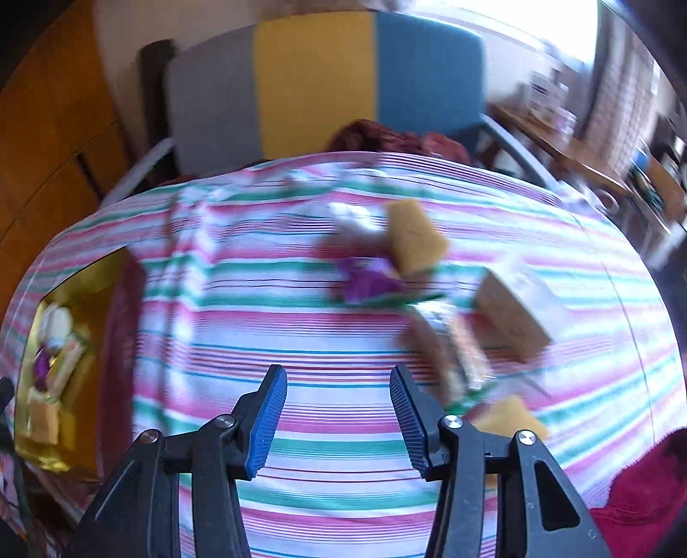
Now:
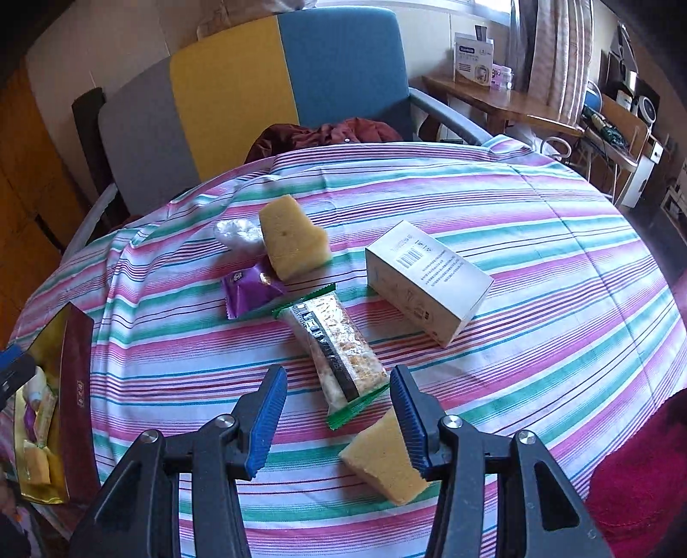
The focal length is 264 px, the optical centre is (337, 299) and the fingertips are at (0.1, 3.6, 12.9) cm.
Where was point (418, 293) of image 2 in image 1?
[521, 314]
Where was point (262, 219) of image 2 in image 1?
[389, 212]
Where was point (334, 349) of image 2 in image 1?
[456, 348]
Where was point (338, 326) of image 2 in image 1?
[455, 330]
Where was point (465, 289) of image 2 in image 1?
[552, 317]
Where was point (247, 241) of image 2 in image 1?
[365, 229]
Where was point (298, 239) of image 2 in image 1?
[423, 241]
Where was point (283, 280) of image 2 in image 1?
[402, 276]
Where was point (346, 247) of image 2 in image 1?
[448, 259]
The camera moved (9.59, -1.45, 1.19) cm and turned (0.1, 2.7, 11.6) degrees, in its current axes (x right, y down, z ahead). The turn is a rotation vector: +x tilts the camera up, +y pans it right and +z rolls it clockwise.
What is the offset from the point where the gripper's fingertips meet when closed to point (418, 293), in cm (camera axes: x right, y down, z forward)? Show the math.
Match in image 1: (521, 314)
Lens distortion: too large to triangulate
Depth ≈ 18.7 cm
Right of the camera ≈ 5.9 cm
Down from the camera ≈ -0.4 cm
Offset = (right, down, depth) − fingertips = (5.9, -0.4, 18.7) − (0.1, 3.6, 12.9) = (5.8, -4.0, 5.8) cm
Is that point where the fingertips would close? no
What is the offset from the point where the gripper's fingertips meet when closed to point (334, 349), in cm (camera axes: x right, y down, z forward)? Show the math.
Match in image 1: (456, 348)
Lens distortion: too large to triangulate
Depth ≈ 18.8 cm
Right of the camera = (x − centre x) × depth ÷ focal length = (334 − 337) × 18.8 ÷ 264 = -0.2 cm
Down from the camera = (y − centre y) × depth ÷ focal length = (349 − 299) × 18.8 ÷ 264 = 3.6 cm
Offset = (right, down, depth) − fingertips = (-0.2, 3.6, 18.8) − (0.1, 3.6, 12.9) = (-0.3, 0.0, 5.9) cm
Is that point where the fingertips would close? no
